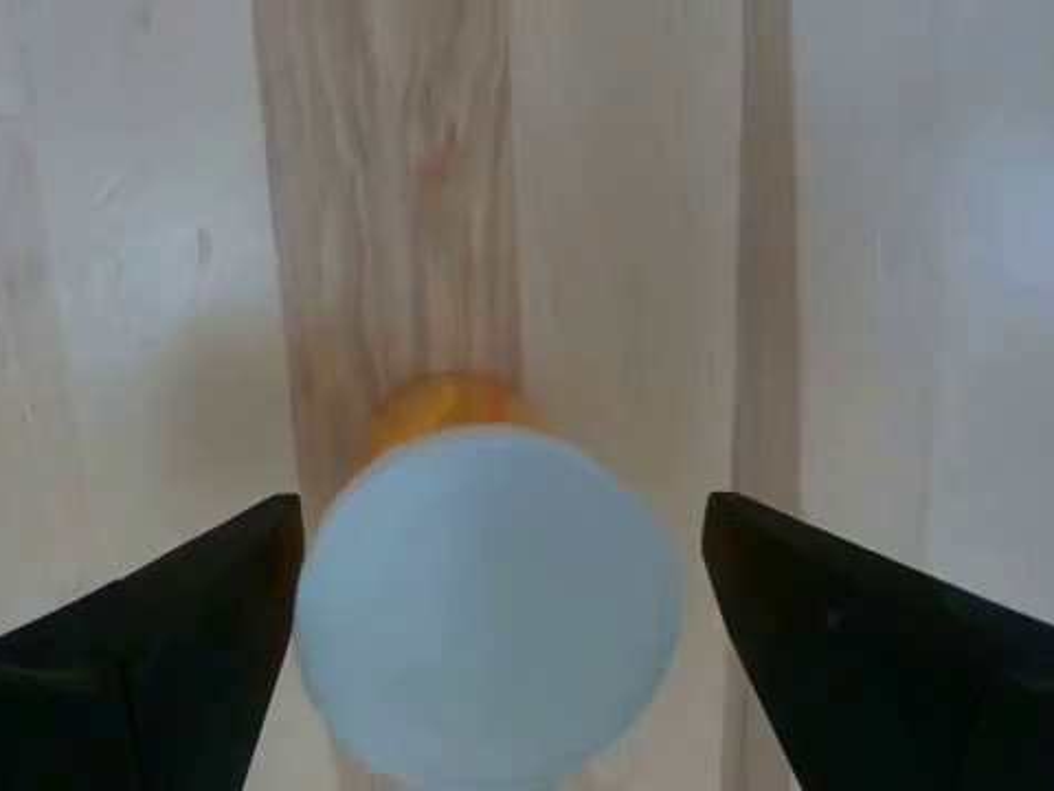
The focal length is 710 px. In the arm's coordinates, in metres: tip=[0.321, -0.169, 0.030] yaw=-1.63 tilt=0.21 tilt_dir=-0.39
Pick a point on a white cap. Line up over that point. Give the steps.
White cap: pixel (490, 605)
Going straight down, the gripper lands at: (512, 527)
Error right in the image ≈ -0.007 m
Error up in the image ≈ 0.000 m
Image right, in the arm's axes = (cos(yaw), sin(yaw)) = (cos(-1.63), sin(-1.63)) = (-0.059, -0.998)
Image up, in the arm's axes = (-sin(yaw), cos(yaw)) = (0.998, -0.059)
Move = error right × image right + error up × image up = -0.007 × (-0.059, -0.998) + 0.000 × (0.998, -0.059) = (0.000, 0.007) m
Goal = tip + move = (0.321, -0.169) + (0.000, 0.007) = (0.321, -0.162) m
Length of the move = √(0.000² + 0.007²) = 0.007 m
Already lined up (within 0.02 m)? 0.007 < 0.02, so yes
